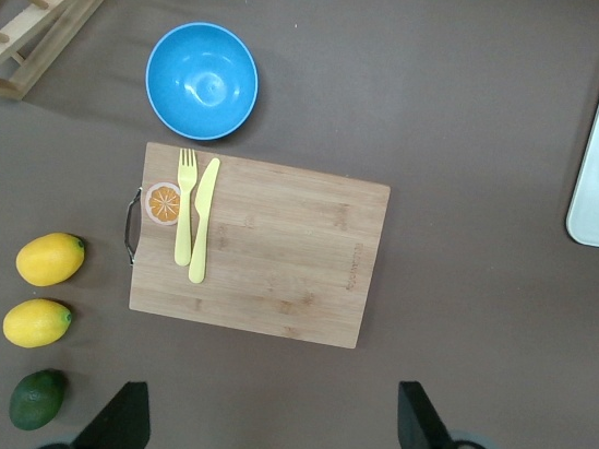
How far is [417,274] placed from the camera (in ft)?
1.977

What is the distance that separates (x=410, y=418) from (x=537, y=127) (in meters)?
0.558

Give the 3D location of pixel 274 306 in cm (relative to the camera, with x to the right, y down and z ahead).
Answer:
(-3.6, 11.6, 59.8)

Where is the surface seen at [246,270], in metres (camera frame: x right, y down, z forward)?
(-0.074, 0.064, 0.589)

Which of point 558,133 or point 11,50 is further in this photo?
point 558,133

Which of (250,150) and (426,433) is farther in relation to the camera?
(250,150)

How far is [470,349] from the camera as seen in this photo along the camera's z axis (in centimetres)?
62.0

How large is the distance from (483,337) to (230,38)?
0.537 meters

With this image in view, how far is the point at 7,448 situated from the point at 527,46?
0.959m

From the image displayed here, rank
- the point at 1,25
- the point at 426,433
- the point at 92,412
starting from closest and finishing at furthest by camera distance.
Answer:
the point at 426,433, the point at 1,25, the point at 92,412

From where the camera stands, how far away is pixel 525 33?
0.549 metres

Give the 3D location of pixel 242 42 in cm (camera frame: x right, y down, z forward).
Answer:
(-7.4, -23.8, 55.3)

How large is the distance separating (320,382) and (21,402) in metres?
0.420

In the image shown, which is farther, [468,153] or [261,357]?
[261,357]

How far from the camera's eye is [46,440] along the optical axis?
2.131 ft

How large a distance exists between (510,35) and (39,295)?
2.437ft

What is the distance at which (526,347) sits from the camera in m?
0.619

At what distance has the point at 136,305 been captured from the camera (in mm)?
600

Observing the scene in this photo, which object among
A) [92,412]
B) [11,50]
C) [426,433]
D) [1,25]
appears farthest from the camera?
[92,412]

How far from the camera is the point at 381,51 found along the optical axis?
554 millimetres

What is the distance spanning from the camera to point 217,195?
0.570 m

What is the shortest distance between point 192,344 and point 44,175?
0.316 metres

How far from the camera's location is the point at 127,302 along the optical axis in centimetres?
61.1
